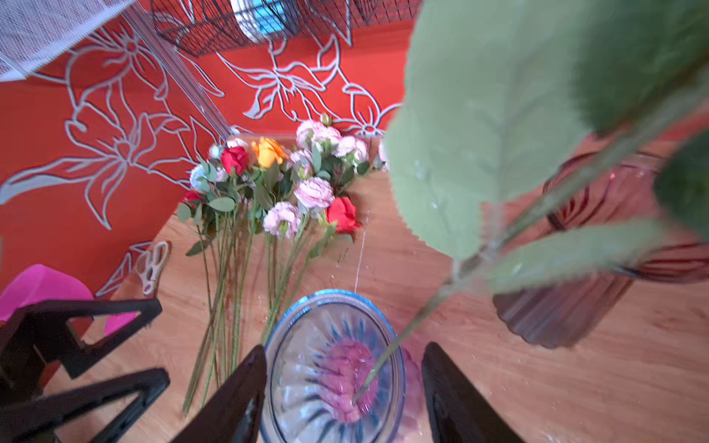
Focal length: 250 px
Is the vase at (552, 314) sitting left or right of the fingertips?
Right.
Tell me how far into the scene the vase at (552, 314) sits, measured from the camera.
24.8 cm.
